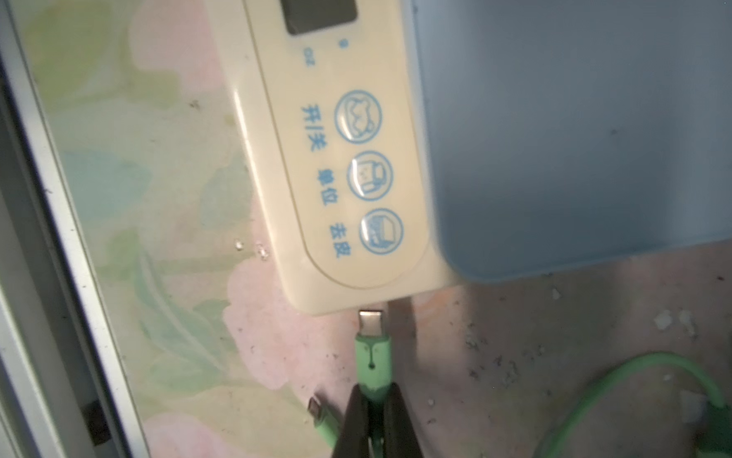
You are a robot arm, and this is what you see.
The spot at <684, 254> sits 10 centimetres from the camera.
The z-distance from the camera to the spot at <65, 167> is 10 centimetres.
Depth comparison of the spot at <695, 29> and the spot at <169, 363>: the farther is the spot at <169, 363>.
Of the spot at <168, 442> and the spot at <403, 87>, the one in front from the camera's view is the spot at <403, 87>.
